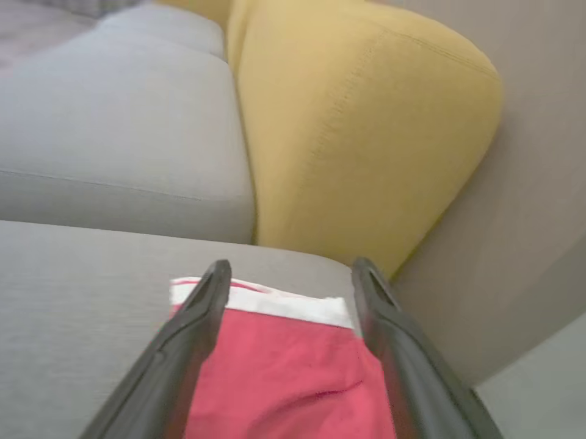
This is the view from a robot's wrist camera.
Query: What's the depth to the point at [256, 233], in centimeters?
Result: Estimated at 60.6 cm.
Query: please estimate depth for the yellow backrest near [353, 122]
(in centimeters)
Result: The yellow backrest near [353, 122] sits about 42.3 cm away.
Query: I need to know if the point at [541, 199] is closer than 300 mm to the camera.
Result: No.
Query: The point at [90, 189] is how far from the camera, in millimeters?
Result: The camera is 464 mm from the point at [90, 189].
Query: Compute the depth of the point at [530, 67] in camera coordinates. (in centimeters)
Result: Approximately 47.2 cm.
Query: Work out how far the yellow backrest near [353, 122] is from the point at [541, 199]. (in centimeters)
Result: The distance is about 29.4 cm.
